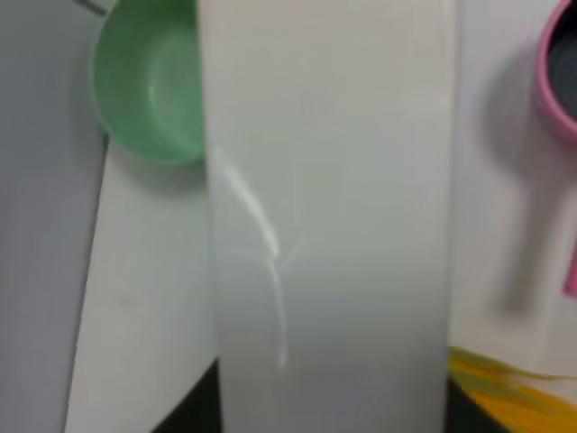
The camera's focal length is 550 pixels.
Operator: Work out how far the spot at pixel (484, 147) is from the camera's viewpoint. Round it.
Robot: Roughly 29 centimeters from the viewpoint.
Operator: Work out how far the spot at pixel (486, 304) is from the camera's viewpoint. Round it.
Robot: Roughly 29 centimeters from the viewpoint.
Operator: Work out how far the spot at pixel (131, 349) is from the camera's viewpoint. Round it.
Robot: Roughly 39 centimeters from the viewpoint.
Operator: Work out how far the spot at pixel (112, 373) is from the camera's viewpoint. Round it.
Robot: Roughly 40 centimeters from the viewpoint.
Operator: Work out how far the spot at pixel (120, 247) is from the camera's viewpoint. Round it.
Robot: Roughly 40 centimeters from the viewpoint.
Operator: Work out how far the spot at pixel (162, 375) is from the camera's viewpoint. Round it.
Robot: Roughly 39 centimeters from the viewpoint.
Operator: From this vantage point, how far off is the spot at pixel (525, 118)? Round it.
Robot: About 29 centimeters from the camera.
